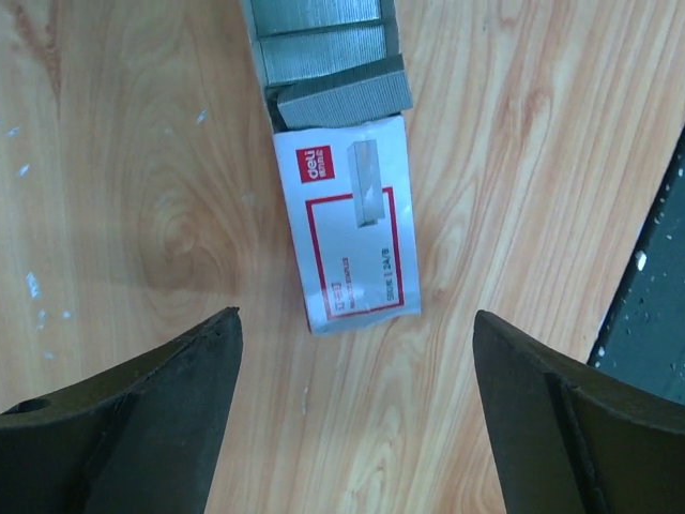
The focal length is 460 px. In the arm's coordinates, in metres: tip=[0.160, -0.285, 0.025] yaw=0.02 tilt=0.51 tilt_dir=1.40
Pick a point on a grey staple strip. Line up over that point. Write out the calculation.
Grey staple strip: at (345, 99)
Spot straight below the gripper: (355, 305)
Gap right in the image ≈ -0.004 m
Gap up in the image ≈ 0.066 m
Image right, in the arm's axes = (cos(yaw), sin(yaw)) = (cos(0.02), sin(0.02)) = (1.000, 0.020)
Image up, in the arm's axes = (-sin(yaw), cos(yaw)) = (-0.020, 1.000)
Move = gap right × image right + gap up × image up = -0.004 × (1.000, 0.020) + 0.066 × (-0.020, 1.000) = (-0.005, 0.066) m
Target = tip + move = (0.160, -0.285) + (-0.005, 0.066) = (0.155, -0.219) m
Length of the move = √((-0.005)² + 0.066²) = 0.066 m
Lined up before moving (within 0.02 m)? 0.066 ≥ 0.02, so no
